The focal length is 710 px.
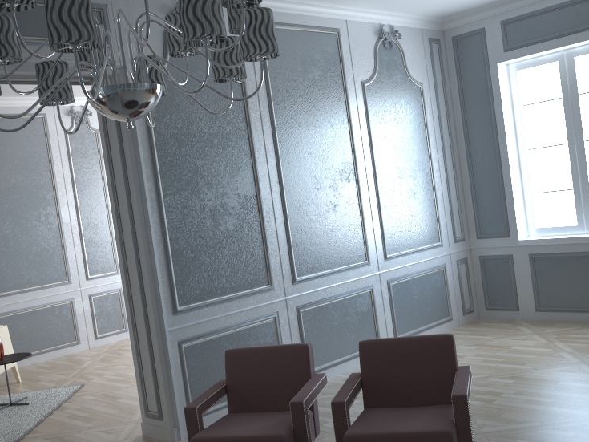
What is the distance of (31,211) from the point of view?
7459 mm

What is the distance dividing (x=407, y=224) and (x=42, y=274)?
3953 millimetres

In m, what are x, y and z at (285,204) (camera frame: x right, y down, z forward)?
(-0.06, -0.11, 4.96)

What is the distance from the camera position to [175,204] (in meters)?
4.34

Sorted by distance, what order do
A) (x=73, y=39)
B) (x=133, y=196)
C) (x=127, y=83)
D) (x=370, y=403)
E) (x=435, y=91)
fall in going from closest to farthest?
(x=73, y=39) → (x=127, y=83) → (x=370, y=403) → (x=133, y=196) → (x=435, y=91)

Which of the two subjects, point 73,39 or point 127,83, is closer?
point 73,39

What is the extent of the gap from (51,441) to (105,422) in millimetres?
386

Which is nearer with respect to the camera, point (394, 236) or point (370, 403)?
point (370, 403)

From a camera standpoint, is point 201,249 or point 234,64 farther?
point 201,249

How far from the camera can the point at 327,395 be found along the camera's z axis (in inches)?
188

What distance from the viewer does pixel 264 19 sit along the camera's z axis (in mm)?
2152

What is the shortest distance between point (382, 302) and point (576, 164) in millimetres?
2018

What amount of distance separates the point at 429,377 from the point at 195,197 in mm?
1930

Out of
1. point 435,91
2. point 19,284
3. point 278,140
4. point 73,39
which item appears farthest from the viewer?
point 19,284

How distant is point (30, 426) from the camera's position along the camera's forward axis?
497 cm

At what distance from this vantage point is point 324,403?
180 inches

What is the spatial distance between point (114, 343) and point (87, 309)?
1.60 ft

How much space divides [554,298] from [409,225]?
140cm

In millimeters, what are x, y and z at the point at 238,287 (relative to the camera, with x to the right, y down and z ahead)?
(-365, 434, 4633)

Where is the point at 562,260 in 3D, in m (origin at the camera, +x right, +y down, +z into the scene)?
(2.25, 0.33, 5.92)

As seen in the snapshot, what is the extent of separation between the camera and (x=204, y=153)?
4.52 metres

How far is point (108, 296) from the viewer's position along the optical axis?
26.2ft

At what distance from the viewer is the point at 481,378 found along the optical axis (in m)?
4.66
